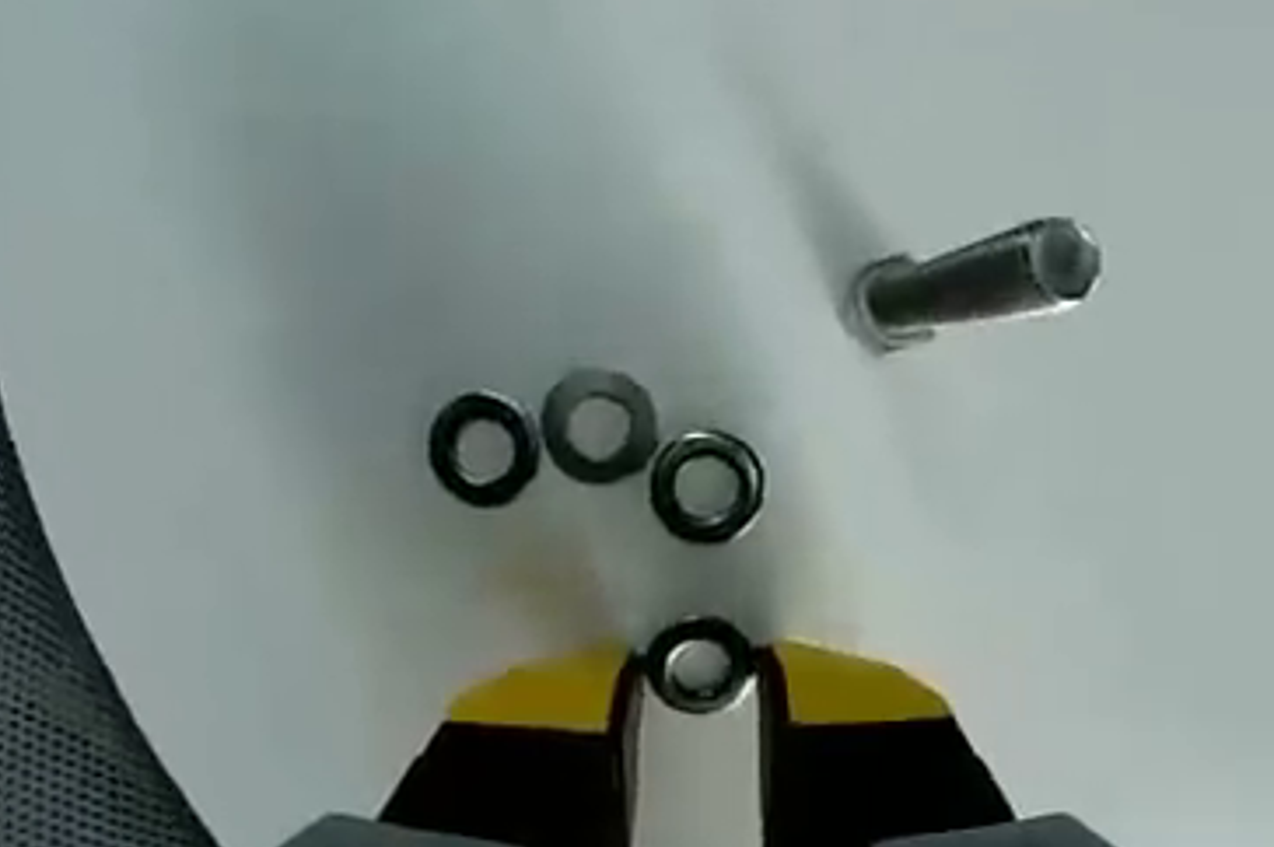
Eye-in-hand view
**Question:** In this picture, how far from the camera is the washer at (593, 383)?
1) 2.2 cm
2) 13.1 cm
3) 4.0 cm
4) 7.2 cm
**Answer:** 2) 13.1 cm

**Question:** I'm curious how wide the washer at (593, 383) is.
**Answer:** 2.0 cm

